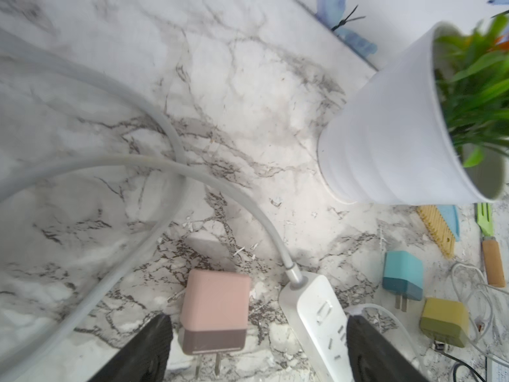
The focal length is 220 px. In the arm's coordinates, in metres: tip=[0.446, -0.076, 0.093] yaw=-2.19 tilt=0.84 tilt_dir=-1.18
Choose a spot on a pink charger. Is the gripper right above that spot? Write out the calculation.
Pink charger: pixel (215, 308)
Where the gripper would land: (213, 299)
Offset right in the image ≈ 0.001 m
Offset up in the image ≈ -0.005 m
Image right, in the arm's axes = (cos(yaw), sin(yaw)) = (cos(-2.19), sin(-2.19)) = (-0.580, -0.814)
Image up, in the arm's axes = (-sin(yaw), cos(yaw)) = (0.814, -0.580)
Move = offset right × image right + offset up × image up = 0.001 × (-0.580, -0.814) + (-0.005) × (0.814, -0.580) = (-0.005, 0.002) m
Target = tip + move = (0.446, -0.076) + (-0.005, 0.002) = (0.441, -0.074) m
Length of the move = √((-0.005)² + 0.002²) = 0.005 m
Lined up (within 0.02 m)? 0.005 < 0.02, so yes
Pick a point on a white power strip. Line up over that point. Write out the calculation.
White power strip: pixel (317, 322)
Where the gripper would land: (213, 299)
Offset right in the image ≈ 0.088 m
Offset up in the image ≈ -0.026 m
Image right, in the arm's axes = (cos(yaw), sin(yaw)) = (cos(-2.19), sin(-2.19)) = (-0.580, -0.814)
Image up, in the arm's axes = (-sin(yaw), cos(yaw)) = (0.814, -0.580)
Move = offset right × image right + offset up × image up = 0.088 × (-0.580, -0.814) + (-0.026) × (0.814, -0.580) = (-0.072, -0.057) m
Target = tip + move = (0.446, -0.076) + (-0.072, -0.057) = (0.374, -0.133) m
Length of the move = √((-0.072)² + (-0.057)²) = 0.092 m
Lined up already (within 0.02 m)? 0.092 ≥ 0.02, so no
